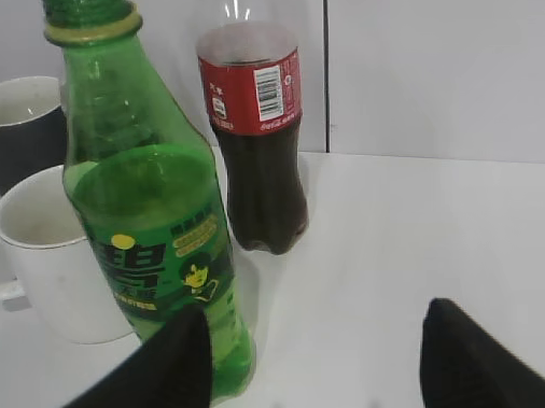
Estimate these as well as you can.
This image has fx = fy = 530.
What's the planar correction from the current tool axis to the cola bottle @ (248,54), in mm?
You'd move 37mm left and 40mm up.
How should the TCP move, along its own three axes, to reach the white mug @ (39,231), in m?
Move 0.183m left, 0.074m down and 0.232m forward.
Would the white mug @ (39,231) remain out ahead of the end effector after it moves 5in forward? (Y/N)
Y.
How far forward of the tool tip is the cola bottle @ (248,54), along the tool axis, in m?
Roughly 0.234m ahead of the tips.
